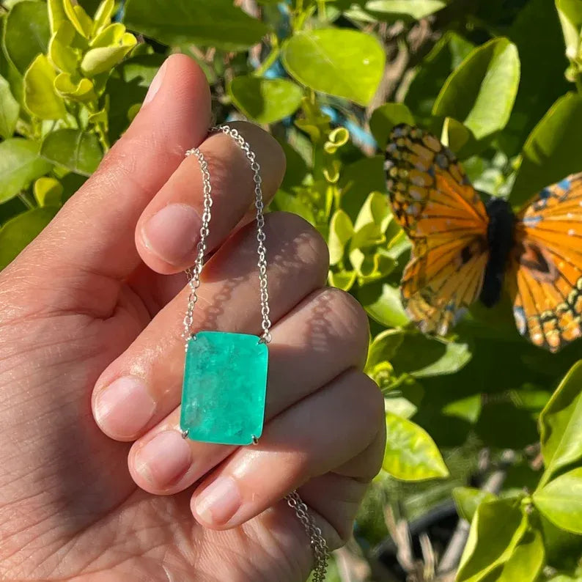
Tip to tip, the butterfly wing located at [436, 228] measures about 52mm.
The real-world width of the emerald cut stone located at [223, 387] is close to 16mm.
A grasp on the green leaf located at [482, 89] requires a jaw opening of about 17mm.
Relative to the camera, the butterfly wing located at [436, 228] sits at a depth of 278mm.
